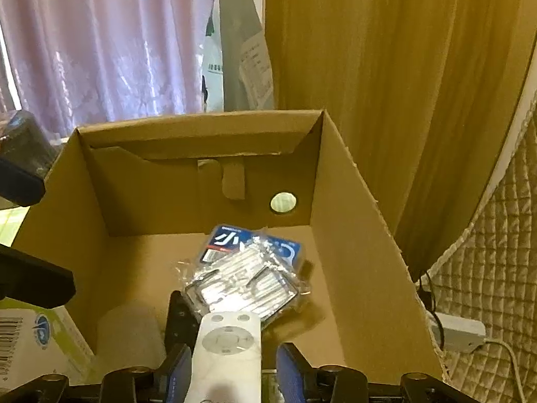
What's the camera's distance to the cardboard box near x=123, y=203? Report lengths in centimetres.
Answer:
It's roughly 35.0 cm from the lens.
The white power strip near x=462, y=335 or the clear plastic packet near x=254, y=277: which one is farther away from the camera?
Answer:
It's the white power strip.
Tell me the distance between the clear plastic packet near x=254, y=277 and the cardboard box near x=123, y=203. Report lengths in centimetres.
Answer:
About 14.7 cm.
